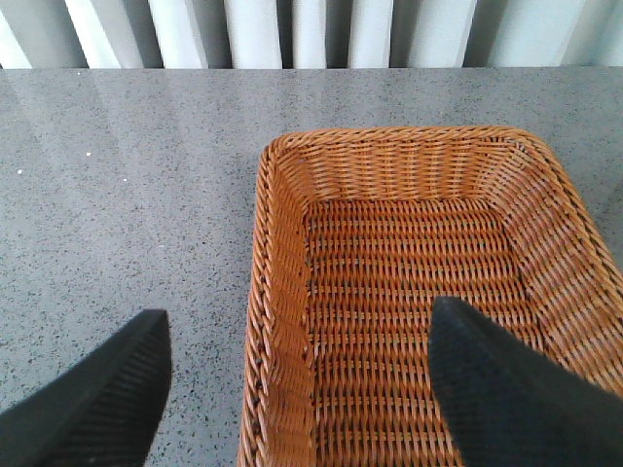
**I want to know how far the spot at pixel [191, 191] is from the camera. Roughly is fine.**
The photo places the spot at pixel [191, 191] at a depth of 46 cm.

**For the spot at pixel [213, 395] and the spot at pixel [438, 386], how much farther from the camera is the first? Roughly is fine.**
The depth offset of the spot at pixel [213, 395] relative to the spot at pixel [438, 386] is 23 cm.

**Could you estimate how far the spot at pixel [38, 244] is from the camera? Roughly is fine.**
The spot at pixel [38, 244] has a depth from the camera of 42 cm.

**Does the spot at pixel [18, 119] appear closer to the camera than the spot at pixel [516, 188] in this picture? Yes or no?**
no

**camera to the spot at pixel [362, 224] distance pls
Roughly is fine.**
Measured from the camera, the spot at pixel [362, 224] is 42 cm away.

